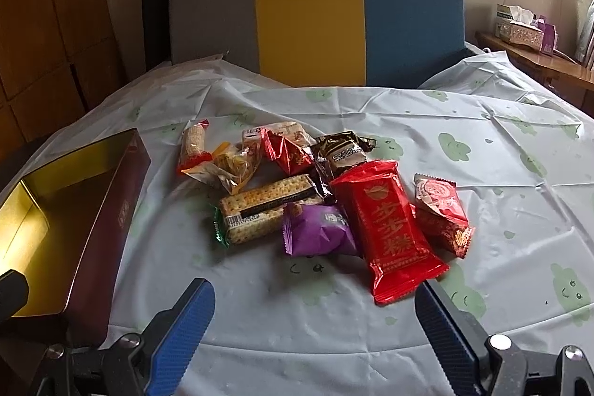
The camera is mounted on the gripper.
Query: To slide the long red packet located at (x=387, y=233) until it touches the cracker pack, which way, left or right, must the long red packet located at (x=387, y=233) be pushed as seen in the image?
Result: Left.
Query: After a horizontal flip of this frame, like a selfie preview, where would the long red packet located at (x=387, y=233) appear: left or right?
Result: Left.
